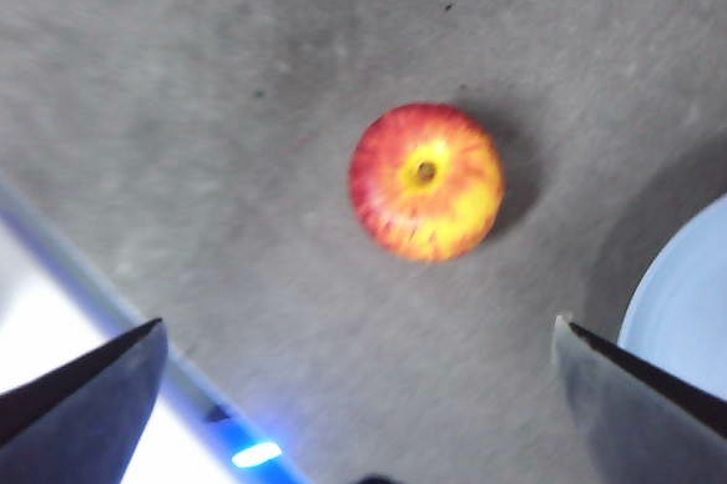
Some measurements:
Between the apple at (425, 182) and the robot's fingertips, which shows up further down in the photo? the robot's fingertips
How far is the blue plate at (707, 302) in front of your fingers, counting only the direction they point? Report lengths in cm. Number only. 11.4
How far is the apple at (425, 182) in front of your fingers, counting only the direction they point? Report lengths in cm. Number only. 11.6
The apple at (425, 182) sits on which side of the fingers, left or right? right
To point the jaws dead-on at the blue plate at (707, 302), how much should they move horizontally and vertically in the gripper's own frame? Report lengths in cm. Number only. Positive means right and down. 15.7, 5.5
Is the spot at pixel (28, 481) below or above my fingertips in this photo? below
